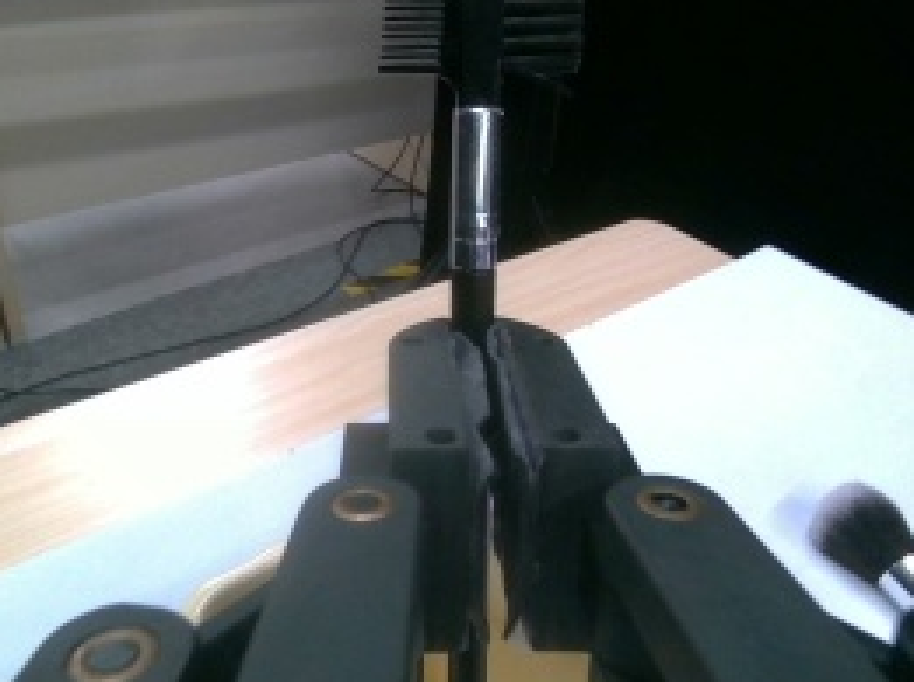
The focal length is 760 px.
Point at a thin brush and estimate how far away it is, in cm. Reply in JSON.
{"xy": [859, 529], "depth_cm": 29.9}
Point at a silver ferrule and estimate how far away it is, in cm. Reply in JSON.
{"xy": [474, 120], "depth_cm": 10.6}
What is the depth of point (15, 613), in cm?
25.2
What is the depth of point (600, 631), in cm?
7.8
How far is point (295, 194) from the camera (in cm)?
188.7
